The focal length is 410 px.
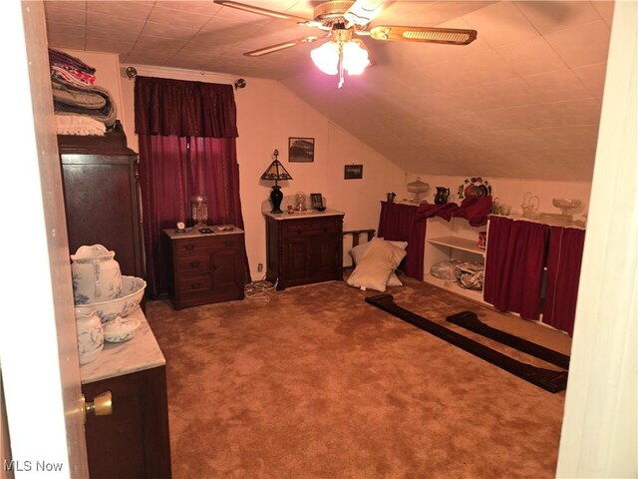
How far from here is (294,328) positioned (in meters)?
3.65

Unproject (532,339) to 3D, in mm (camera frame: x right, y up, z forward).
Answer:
(1794, -841, 3449)

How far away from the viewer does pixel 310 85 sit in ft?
14.5

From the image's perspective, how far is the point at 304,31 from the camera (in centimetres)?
279

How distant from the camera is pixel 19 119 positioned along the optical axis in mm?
407

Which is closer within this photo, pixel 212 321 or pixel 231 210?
pixel 212 321

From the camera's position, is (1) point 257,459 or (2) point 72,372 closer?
(2) point 72,372

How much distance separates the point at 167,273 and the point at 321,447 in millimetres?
2737

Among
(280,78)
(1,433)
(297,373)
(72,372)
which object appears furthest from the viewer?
(280,78)

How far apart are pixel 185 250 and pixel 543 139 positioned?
3.33 metres

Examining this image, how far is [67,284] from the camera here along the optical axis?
671 mm

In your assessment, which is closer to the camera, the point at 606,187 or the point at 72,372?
the point at 606,187

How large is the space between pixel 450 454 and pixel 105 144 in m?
2.27

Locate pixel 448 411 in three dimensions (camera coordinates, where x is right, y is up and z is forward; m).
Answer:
(0.78, -1.04, 2.49)

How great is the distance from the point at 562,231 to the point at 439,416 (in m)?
2.04

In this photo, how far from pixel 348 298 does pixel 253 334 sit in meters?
1.25

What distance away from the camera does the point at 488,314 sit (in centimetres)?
400

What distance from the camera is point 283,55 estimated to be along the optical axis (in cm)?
344

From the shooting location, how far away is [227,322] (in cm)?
378

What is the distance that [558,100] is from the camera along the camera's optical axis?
2799 mm

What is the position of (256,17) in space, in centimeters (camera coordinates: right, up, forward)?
(-38, 137, 254)

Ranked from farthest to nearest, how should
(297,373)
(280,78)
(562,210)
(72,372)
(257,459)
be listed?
(280,78) > (562,210) > (297,373) > (257,459) > (72,372)

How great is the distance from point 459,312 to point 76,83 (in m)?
3.57
